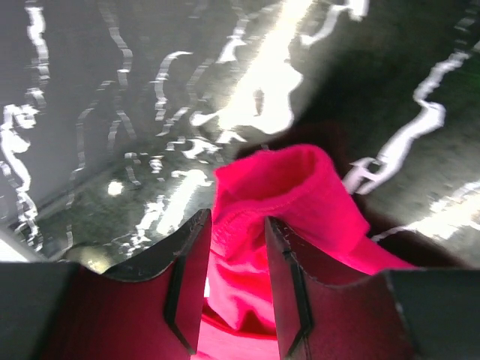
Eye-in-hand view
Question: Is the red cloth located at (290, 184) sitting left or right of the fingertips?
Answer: Right

